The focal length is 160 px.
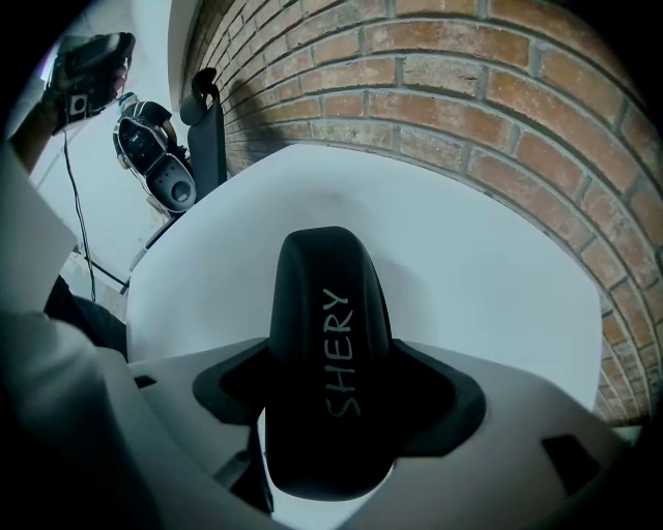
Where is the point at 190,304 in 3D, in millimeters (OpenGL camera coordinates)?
(-197, -55, -165)

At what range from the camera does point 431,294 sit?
0.134 m

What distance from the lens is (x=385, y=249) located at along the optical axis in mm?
167

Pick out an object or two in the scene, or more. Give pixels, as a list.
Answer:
- black glasses case [329,341]

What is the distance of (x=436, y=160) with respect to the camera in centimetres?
21.2

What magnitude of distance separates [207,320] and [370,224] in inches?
9.15

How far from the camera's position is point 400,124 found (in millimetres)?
206

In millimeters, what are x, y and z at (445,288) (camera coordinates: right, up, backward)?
(110, -23, -134)

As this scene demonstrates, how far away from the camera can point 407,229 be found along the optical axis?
0.177 m

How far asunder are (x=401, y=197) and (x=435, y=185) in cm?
7.1

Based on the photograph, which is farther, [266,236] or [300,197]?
[300,197]

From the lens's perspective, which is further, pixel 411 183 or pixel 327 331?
pixel 411 183

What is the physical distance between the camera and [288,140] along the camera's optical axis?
1.399 ft

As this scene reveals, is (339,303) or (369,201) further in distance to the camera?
(369,201)

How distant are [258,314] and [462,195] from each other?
32.7 centimetres

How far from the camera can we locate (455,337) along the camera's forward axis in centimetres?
11.1

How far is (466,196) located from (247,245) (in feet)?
1.120

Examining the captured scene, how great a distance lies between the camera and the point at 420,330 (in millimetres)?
121
